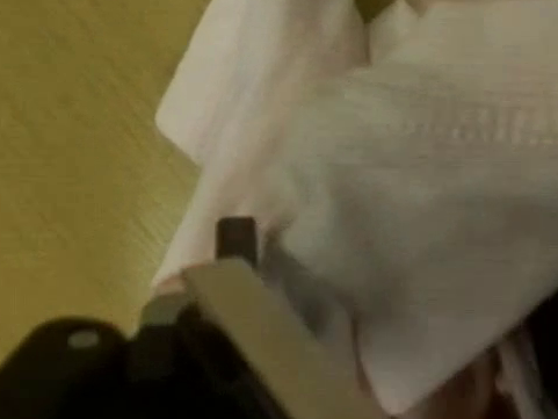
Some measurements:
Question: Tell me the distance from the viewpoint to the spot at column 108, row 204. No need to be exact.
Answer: Approx. 28 centimetres

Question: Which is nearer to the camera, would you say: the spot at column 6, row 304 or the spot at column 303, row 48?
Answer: The spot at column 303, row 48

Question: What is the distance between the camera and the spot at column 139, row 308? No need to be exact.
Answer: Approx. 29 centimetres

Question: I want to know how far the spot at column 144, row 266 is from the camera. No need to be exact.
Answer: Approx. 28 centimetres

